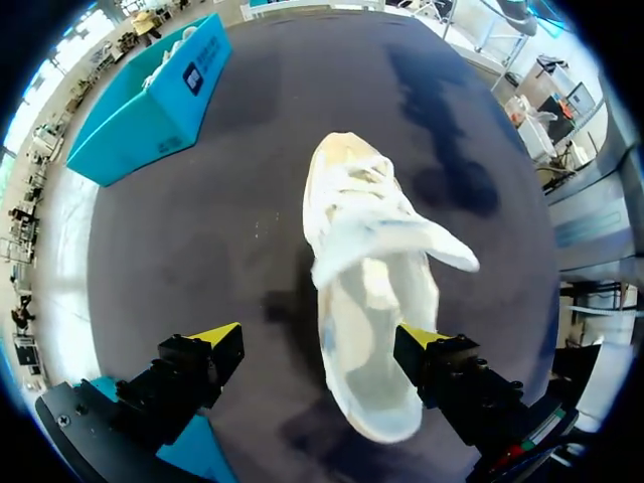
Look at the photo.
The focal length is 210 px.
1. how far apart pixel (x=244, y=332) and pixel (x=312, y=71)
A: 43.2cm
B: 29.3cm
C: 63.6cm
A
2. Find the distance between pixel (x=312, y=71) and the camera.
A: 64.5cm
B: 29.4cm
B
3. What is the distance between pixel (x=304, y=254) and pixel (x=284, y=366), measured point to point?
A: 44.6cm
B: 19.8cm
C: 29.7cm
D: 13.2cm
D
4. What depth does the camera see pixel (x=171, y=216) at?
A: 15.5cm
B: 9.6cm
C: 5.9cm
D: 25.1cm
D
